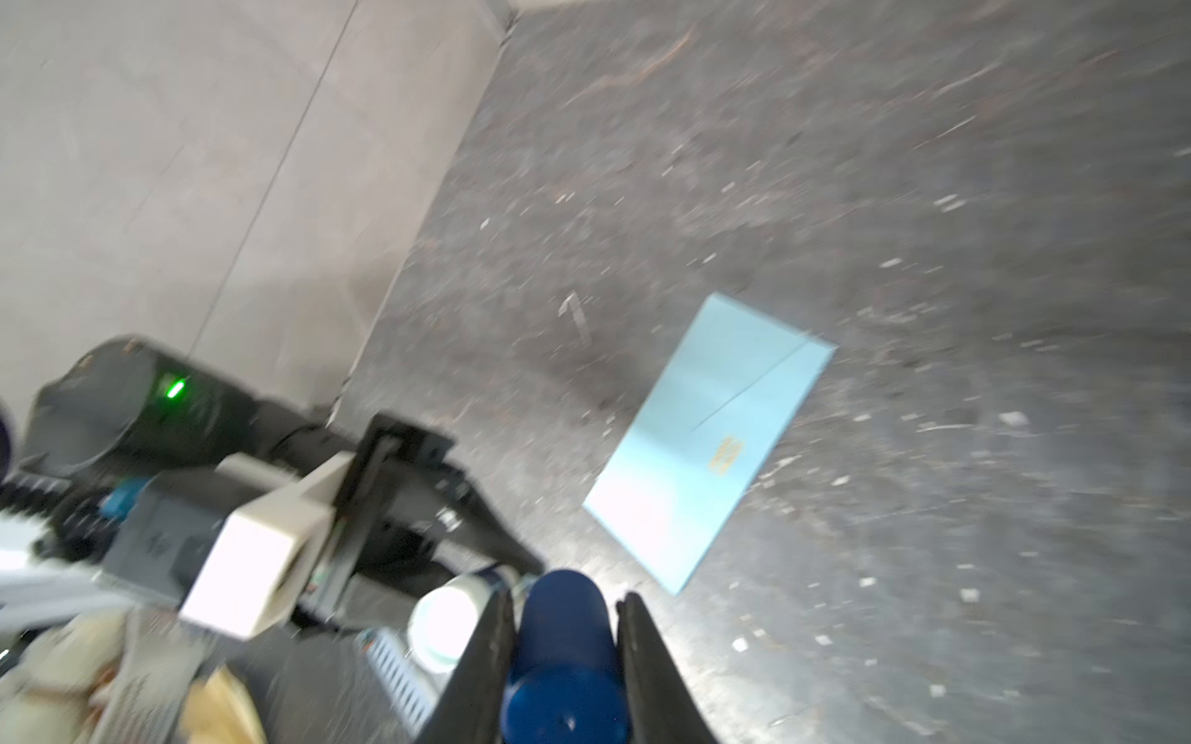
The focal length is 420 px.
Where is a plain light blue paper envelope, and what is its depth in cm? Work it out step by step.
Location: (738, 378)
Endpoints: (629, 551), (773, 320)
Apparent size = √((773 − 629)² + (551 − 320)²) = 272 px
True size ≈ 22.3 cm
Distance = focal length × true size ÷ apparent size = 420 × 22.3 ÷ 272 = 34.4 cm
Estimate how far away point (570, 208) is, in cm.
50.8
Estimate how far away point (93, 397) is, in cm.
16.3
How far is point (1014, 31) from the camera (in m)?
0.31
